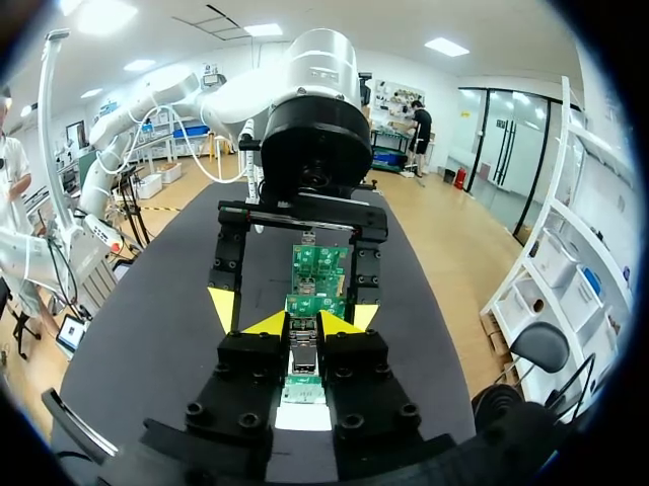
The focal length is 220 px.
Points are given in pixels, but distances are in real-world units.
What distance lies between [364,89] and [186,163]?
11.688ft

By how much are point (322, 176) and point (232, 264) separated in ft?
0.287

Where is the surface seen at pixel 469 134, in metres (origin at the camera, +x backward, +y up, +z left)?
(-3.301, 2.222, -3.420)

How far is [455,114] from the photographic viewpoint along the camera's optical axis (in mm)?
3488

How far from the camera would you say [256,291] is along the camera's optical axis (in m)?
0.375

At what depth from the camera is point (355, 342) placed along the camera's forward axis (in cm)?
7.9

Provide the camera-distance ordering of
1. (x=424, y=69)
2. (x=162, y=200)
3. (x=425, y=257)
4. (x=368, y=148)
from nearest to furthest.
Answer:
(x=368, y=148)
(x=425, y=257)
(x=162, y=200)
(x=424, y=69)

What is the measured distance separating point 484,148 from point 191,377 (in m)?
5.042

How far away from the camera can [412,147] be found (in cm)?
360.3

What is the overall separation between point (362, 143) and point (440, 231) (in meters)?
2.427

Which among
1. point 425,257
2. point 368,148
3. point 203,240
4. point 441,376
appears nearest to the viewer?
point 368,148

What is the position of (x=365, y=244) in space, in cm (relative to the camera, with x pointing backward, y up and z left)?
(-16.7, -0.6, -4.3)

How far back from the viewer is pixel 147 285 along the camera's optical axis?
34.3cm

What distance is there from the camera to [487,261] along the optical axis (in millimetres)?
1656

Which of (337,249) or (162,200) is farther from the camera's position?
(162,200)

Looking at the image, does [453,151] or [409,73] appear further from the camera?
[453,151]

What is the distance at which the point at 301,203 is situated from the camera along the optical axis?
6.41 inches

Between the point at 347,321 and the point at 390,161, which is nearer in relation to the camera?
the point at 347,321

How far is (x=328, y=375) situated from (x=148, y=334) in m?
0.357

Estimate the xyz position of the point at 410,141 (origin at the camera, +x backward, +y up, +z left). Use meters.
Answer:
(-3.725, 1.945, -2.019)

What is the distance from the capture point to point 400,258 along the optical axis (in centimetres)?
47.4

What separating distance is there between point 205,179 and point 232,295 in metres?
3.282

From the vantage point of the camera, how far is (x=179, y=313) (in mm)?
307
